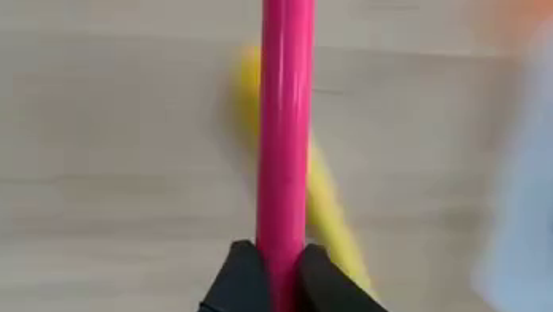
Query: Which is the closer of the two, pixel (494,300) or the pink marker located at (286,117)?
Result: The closer one is the pink marker located at (286,117).
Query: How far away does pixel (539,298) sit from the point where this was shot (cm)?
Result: 26.3cm or so.
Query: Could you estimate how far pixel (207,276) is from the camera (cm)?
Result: Somewhere near 19.5cm.
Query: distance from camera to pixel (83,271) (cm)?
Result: It's about 17.8cm away.
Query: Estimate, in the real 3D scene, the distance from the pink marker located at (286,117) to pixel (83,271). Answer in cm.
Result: About 12.2cm.
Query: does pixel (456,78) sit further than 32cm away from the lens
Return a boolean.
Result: false
